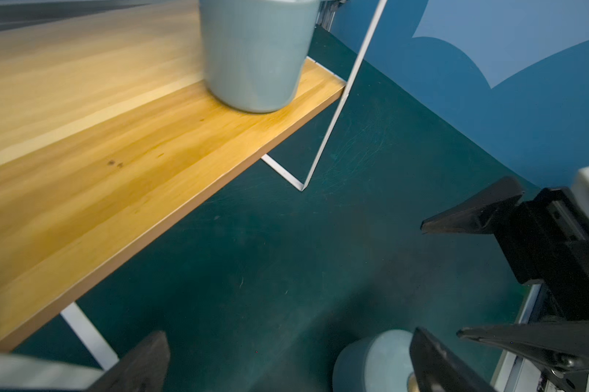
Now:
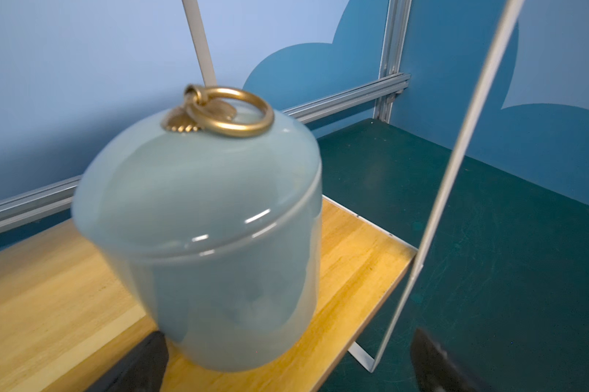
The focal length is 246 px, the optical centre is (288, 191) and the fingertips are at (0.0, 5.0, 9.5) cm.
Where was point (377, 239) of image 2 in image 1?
[326, 75]
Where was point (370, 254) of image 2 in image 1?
[322, 81]
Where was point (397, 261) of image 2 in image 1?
[336, 86]
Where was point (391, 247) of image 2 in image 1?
[333, 80]
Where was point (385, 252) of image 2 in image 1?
[330, 81]
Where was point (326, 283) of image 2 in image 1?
[299, 86]
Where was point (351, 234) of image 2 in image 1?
[311, 70]
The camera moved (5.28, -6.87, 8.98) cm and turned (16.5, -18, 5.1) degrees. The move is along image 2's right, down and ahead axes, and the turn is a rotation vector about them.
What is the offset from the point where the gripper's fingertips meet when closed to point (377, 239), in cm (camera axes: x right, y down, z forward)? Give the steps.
In image 1: (326, 75)
Lens distortion: small, but non-square pixels can throw off triangulation
Estimated depth ≈ 14.6 cm
Right of the camera = (x − centre x) × depth ÷ focal length = (377 − 288) × 14.6 ÷ 246 = 5.3 cm
Down from the camera = (y − centre y) × depth ÷ focal length = (239 − 191) × 14.6 ÷ 246 = 2.8 cm
Offset = (right, down, depth) − fingertips = (5.3, 2.8, 14.6) − (0.0, 5.0, 9.5) = (5.3, -2.2, 5.1) cm
Between the fingers? no
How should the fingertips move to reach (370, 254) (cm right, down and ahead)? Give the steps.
In image 1: (322, 81)
Lens distortion: small, but non-square pixels can throw off triangulation
Estimated depth ≈ 13.9 cm
Right of the camera ≈ 4.6 cm
Down from the camera ≈ 3.4 cm
Offset = (right, down, depth) − fingertips = (4.6, 3.4, 13.9) − (0.0, 5.0, 9.5) = (4.6, -1.6, 4.4) cm
Between the fingers? no
